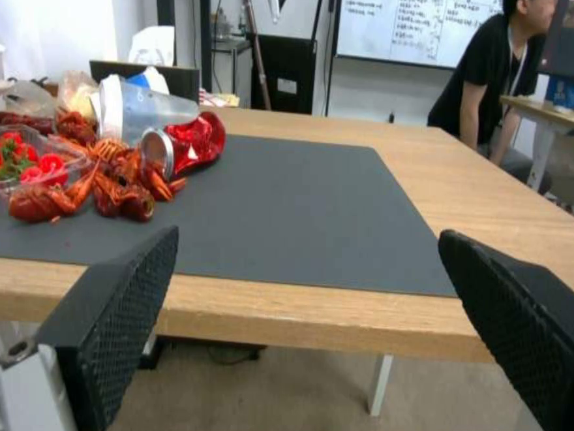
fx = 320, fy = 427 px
Compute the depth difference, point (x=204, y=394) minus the table at pixel (x=501, y=202). Answer in inches.
=> 22.6 in behind.
